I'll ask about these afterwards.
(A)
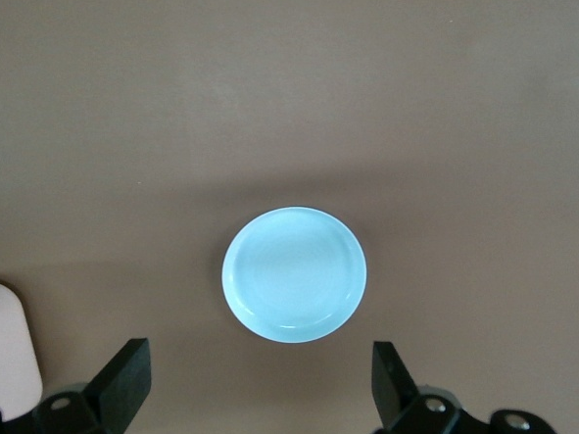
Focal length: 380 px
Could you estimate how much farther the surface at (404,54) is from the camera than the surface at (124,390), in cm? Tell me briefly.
Around 33.0 centimeters, I think.
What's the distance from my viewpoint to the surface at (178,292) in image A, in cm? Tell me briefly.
Somewhere near 50.4 centimeters.
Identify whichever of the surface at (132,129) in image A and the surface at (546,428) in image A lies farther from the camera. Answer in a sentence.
The surface at (132,129) in image A is deeper.
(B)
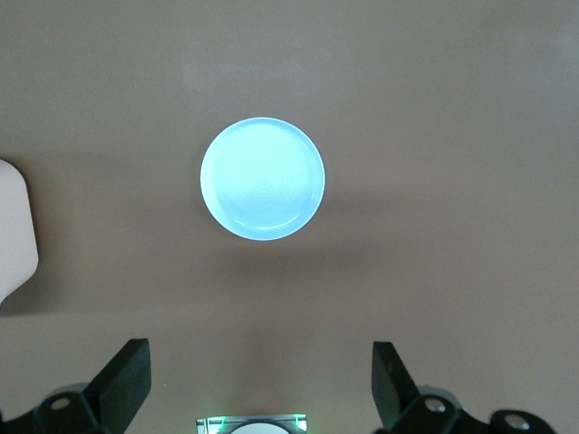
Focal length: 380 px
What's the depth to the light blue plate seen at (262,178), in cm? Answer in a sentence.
The camera is 58.2 centimeters from the light blue plate seen at (262,178).
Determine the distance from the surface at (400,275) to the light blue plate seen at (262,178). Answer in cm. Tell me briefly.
Roughly 28.0 centimeters in a straight line.
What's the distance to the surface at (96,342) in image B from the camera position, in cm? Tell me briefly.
63.8 centimeters, roughly.
